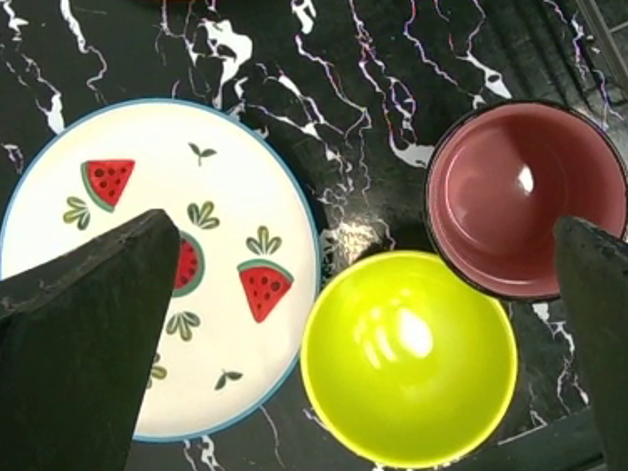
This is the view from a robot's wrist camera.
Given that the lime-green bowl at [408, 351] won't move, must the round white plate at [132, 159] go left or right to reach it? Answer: Right.
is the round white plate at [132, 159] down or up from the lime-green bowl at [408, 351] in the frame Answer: Up.
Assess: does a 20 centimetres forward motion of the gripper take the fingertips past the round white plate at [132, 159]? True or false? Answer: True.
